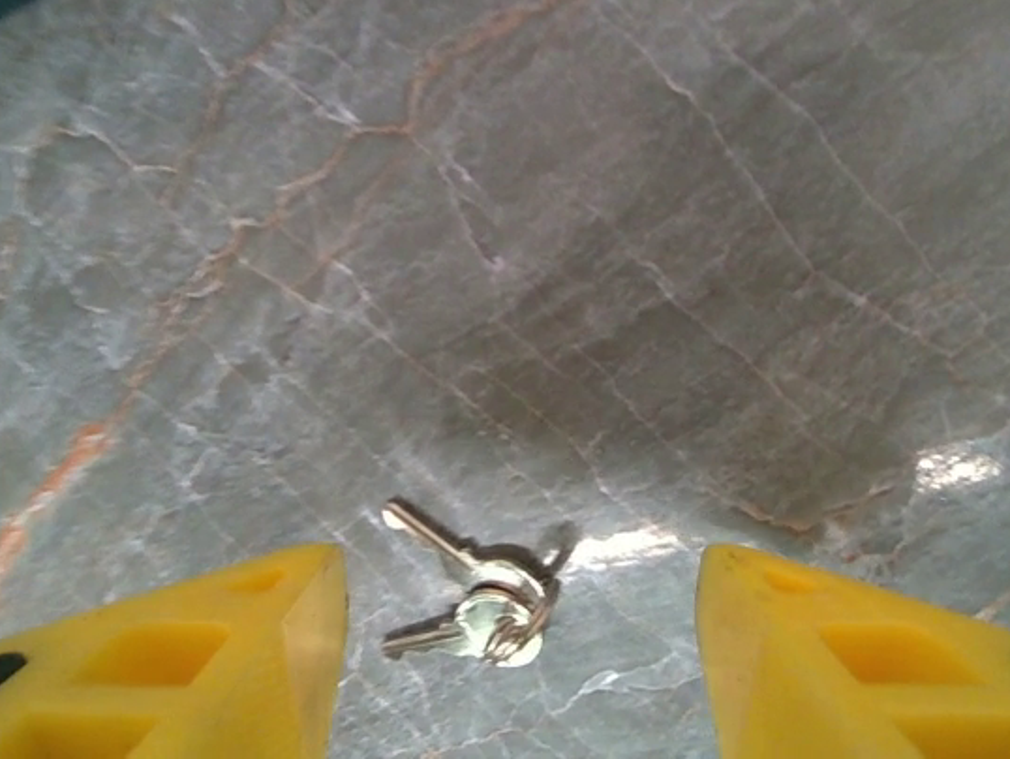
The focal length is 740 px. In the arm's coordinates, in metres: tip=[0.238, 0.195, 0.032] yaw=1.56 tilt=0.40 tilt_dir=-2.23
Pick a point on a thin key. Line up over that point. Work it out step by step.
Thin key: pixel (402, 515)
Where the gripper would land: (561, 510)
Error right in the image ≈ -0.026 m
Error up in the image ≈ -0.004 m
Image right, in the arm's axes = (cos(yaw), sin(yaw)) = (cos(1.56), sin(1.56)) = (0.011, 1.000)
Image up, in the arm's axes = (-sin(yaw), cos(yaw)) = (-1.000, 0.011)
Move = error right · image right + error up · image up = -0.026 · (0.011, 1.000) + (-0.004) · (-1.000, 0.011) = (0.004, -0.026) m
Goal = tip + move = (0.238, 0.195) + (0.004, -0.026) = (0.242, 0.169) m
Length of the move = √(0.004² + (-0.026)²) = 0.026 m
Lined up already (within 0.02 m)? 0.026 ≥ 0.02, so no
